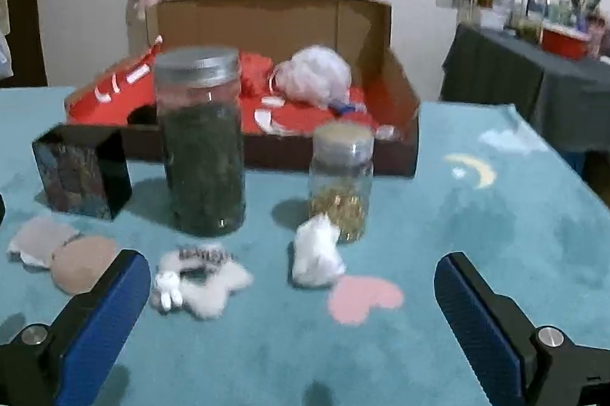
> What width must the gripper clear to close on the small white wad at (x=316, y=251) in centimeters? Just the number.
2.8
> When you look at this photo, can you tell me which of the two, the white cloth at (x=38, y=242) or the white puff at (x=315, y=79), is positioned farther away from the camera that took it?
white puff
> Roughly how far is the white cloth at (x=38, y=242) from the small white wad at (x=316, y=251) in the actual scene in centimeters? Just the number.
19.6
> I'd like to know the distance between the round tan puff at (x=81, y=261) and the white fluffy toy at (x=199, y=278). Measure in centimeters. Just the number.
8.3
